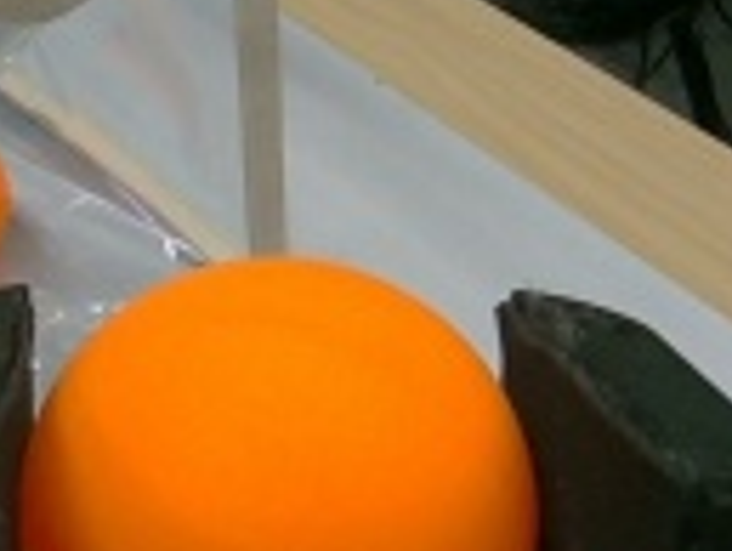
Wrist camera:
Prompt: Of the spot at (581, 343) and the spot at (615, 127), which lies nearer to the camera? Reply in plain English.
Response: Of the spot at (581, 343) and the spot at (615, 127), the lower depth value goes to the spot at (581, 343).

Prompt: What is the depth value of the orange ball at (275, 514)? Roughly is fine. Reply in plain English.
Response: Measured from the camera, the orange ball at (275, 514) is 8 centimetres away.

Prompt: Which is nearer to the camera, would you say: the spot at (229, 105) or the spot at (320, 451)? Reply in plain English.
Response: Between the spot at (320, 451) and the spot at (229, 105), the nearer to the camera turns out to be the spot at (320, 451).

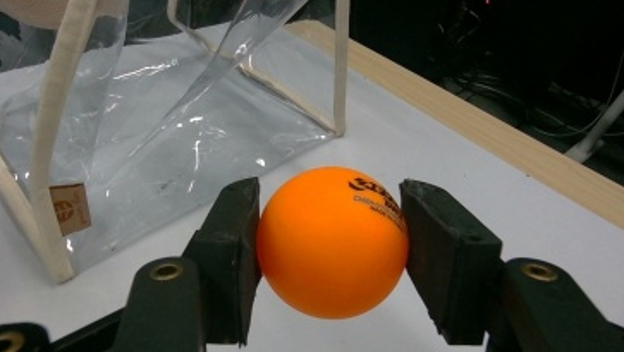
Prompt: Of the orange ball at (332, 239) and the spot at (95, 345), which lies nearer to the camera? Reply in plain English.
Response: Of the orange ball at (332, 239) and the spot at (95, 345), the lower depth value goes to the spot at (95, 345).

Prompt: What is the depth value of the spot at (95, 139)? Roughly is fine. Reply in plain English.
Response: Measured from the camera, the spot at (95, 139) is 31 centimetres away.

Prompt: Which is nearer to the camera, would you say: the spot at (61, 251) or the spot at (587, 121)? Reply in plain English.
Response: Between the spot at (587, 121) and the spot at (61, 251), the nearer to the camera turns out to be the spot at (61, 251).

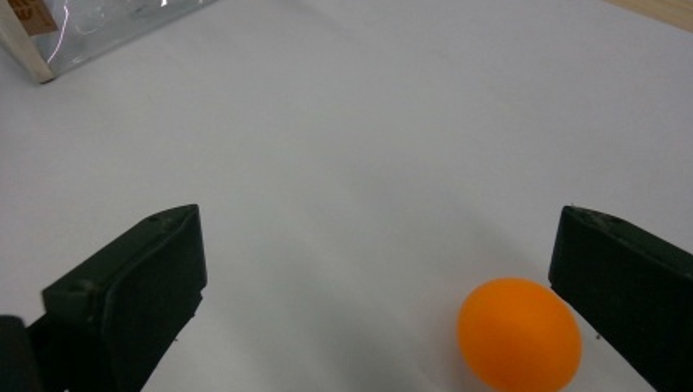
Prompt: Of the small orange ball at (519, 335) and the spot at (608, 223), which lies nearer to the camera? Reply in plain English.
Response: Of the small orange ball at (519, 335) and the spot at (608, 223), the lower depth value goes to the spot at (608, 223).

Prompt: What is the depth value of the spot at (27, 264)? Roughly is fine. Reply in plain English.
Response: Measured from the camera, the spot at (27, 264) is 17 centimetres away.

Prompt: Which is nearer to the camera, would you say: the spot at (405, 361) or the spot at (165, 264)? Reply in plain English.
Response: Between the spot at (165, 264) and the spot at (405, 361), the nearer to the camera turns out to be the spot at (165, 264).

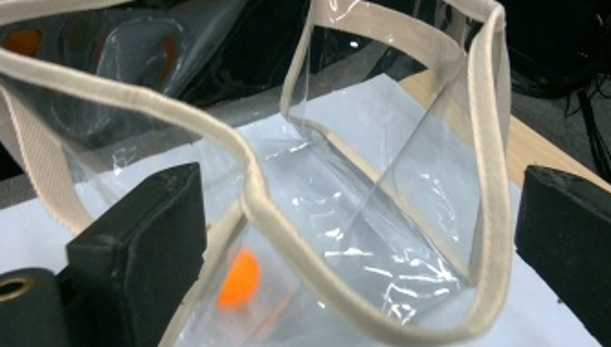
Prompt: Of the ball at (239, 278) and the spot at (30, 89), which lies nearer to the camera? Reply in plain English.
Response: Of the ball at (239, 278) and the spot at (30, 89), the lower depth value goes to the spot at (30, 89).

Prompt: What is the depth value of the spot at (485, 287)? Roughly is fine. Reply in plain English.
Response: Measured from the camera, the spot at (485, 287) is 13 centimetres away.

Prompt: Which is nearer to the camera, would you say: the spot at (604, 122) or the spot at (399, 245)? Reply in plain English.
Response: Between the spot at (399, 245) and the spot at (604, 122), the nearer to the camera turns out to be the spot at (399, 245).

